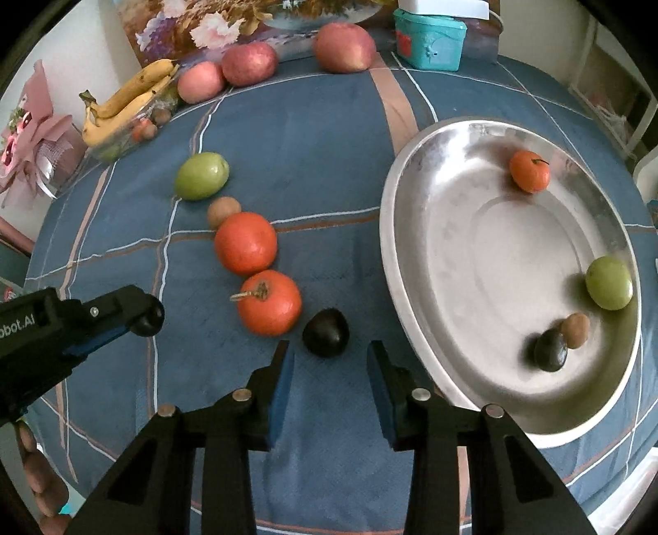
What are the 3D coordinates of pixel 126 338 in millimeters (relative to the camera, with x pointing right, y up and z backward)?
(-170, -47, -159)

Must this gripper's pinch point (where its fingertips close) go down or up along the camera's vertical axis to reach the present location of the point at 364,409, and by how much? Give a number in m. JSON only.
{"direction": "down", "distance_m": 0.032}

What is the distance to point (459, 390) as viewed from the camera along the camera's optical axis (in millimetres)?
92

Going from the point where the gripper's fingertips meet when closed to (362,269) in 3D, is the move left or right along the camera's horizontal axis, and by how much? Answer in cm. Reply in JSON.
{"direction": "right", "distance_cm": 1.9}

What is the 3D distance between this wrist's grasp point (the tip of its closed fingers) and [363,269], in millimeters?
52

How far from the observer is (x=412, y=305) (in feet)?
0.36

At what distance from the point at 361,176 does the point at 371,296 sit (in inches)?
3.46

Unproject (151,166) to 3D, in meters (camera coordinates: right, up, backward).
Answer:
(-0.211, 0.138, -0.224)

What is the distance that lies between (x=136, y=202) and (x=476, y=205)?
12.66 inches

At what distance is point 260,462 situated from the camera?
0.12m

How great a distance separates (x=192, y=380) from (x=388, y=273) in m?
0.14

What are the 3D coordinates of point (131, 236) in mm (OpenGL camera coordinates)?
(-194, 46, -192)

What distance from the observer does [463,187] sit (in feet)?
0.51

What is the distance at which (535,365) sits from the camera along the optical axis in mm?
112

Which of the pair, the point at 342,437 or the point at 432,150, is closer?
the point at 342,437

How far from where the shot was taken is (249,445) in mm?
64

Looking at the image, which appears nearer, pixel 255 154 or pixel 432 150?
pixel 432 150

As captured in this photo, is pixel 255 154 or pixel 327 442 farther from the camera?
pixel 255 154

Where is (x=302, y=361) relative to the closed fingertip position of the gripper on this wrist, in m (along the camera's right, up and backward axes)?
(-0.015, -0.007, -0.008)

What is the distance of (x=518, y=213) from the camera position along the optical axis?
14.5 centimetres

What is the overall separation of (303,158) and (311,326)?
13.3 cm

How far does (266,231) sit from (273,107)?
0.563 feet

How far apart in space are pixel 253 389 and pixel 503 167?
0.744 ft

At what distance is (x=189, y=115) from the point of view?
248 mm

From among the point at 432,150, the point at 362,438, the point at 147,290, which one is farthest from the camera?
the point at 147,290

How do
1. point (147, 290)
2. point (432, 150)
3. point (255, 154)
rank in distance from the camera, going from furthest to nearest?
point (255, 154) > point (147, 290) > point (432, 150)

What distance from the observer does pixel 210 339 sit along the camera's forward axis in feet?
0.49
